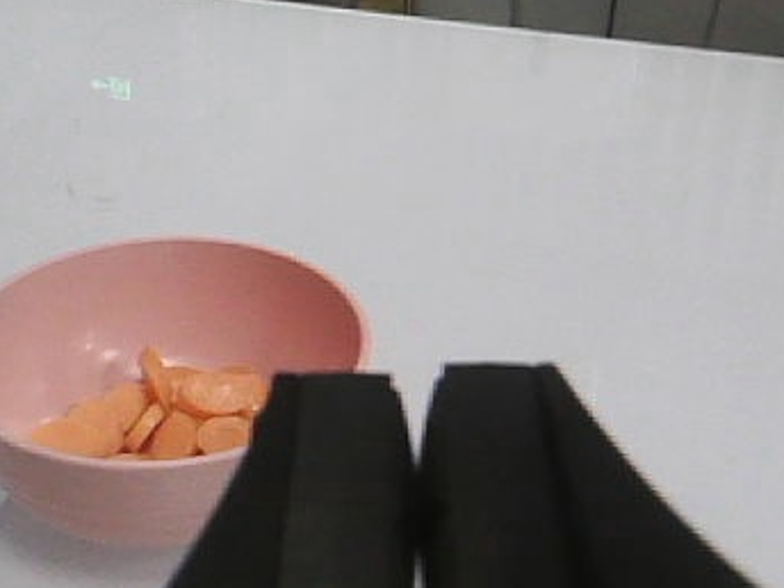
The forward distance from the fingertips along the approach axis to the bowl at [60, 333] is 27 cm.
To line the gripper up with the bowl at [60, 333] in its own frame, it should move 13 cm left and 14 cm down.
